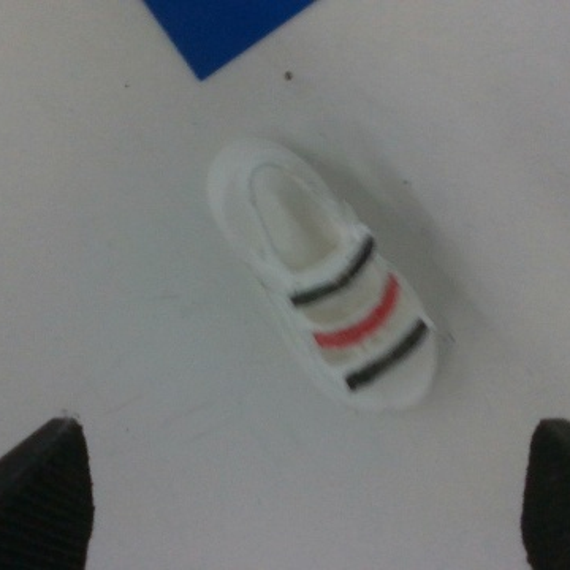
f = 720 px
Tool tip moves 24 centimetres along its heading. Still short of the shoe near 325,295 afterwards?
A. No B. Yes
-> A
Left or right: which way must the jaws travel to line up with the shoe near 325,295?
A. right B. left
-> A
